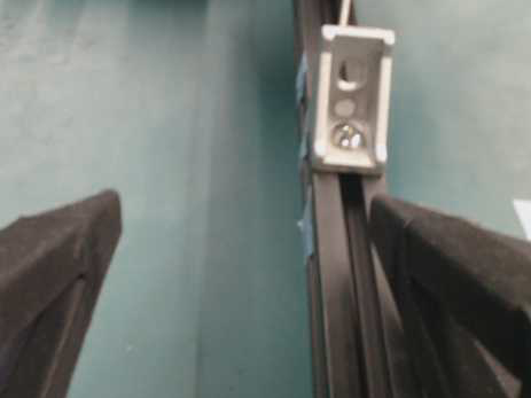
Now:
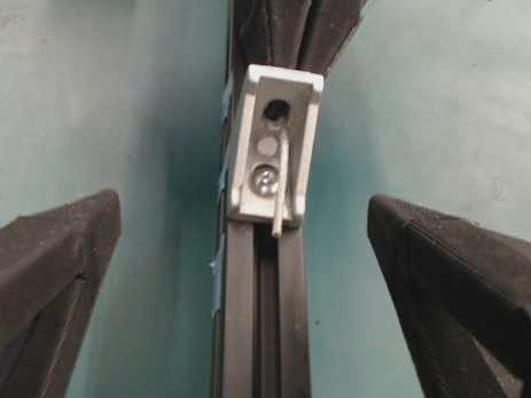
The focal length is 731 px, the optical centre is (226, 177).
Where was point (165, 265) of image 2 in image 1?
[253, 238]
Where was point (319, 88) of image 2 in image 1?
[390, 42]
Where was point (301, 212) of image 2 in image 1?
[383, 159]
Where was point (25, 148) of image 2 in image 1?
[114, 145]
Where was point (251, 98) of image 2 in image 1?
[327, 55]
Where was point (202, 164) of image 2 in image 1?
[280, 152]
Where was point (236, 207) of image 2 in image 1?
[320, 157]
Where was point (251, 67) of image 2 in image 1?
[325, 27]
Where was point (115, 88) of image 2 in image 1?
[193, 93]
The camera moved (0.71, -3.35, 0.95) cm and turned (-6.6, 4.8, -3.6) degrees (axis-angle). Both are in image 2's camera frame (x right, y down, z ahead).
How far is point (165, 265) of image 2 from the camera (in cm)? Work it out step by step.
Same point in image 1: (253, 238)
Lens distortion: small
With the camera's turn undone = (253, 238) rotated by (6.6, -4.8, 3.6) degrees = (190, 153)
Disparity in y = 153 - 265 = -112 px
Pixels from centre = 153 - 177 = -24 px
Depth = (focal length × move down - pixels from centre × move ahead) / disparity = (731 × (-3.35) - (-24) × 0.95) / (-112) = (-2448.85 - (-22.8)) / (-112) = -2426.05 / (-112) = 21.7 cm
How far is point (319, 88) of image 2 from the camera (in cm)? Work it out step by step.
Same point in image 1: (390, 42)
Lens distortion: small
With the camera's turn undone = (390, 42) rotated by (6.6, -4.8, 3.6) degrees = (341, -36)
Disparity in y = -36 - 88 = -124 px
Pixels from centre = -36 - 177 = -213 px
Depth = (focal length × move down - pixels from centre × move ahead) / disparity = (731 × (-3.35) - (-213) × 0.95) / (-124) = (-2448.85 - (-202.35)) / (-124) = -2246.5 / (-124) = 18.1 cm
